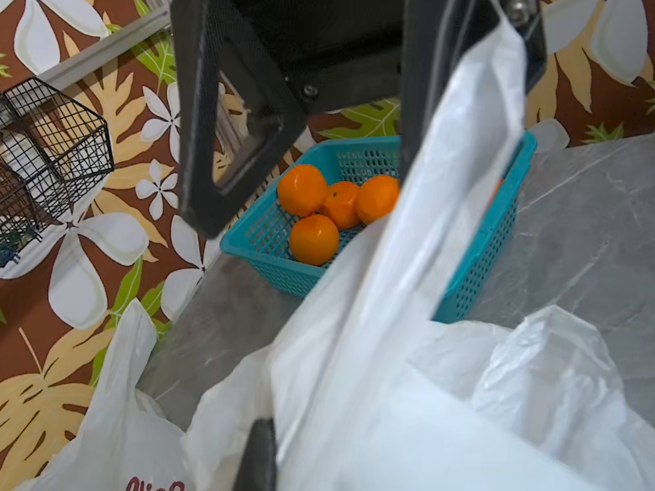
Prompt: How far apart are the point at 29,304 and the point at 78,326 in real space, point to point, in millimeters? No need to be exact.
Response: ~77 mm

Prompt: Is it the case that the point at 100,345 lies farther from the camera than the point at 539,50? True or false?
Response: true

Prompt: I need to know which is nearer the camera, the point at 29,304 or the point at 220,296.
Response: the point at 29,304

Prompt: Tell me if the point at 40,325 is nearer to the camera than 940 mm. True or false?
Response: true

